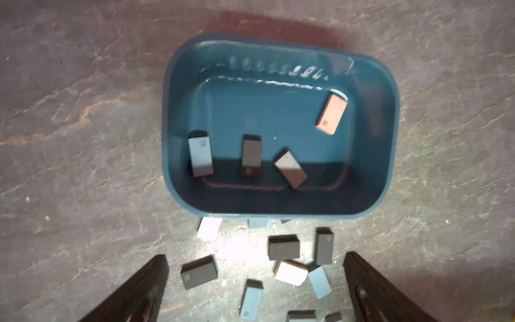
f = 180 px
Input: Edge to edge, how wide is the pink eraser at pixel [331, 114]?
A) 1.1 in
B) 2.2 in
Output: A) 1.1 in
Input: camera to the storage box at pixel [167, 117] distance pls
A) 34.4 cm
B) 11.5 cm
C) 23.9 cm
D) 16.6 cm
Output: D) 16.6 cm
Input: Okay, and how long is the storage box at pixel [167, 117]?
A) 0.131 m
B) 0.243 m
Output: B) 0.243 m
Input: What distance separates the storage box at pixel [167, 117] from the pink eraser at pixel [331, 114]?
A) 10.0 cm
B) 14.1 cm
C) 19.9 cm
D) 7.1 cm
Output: C) 19.9 cm
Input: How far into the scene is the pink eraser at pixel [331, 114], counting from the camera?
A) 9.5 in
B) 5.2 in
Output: A) 9.5 in
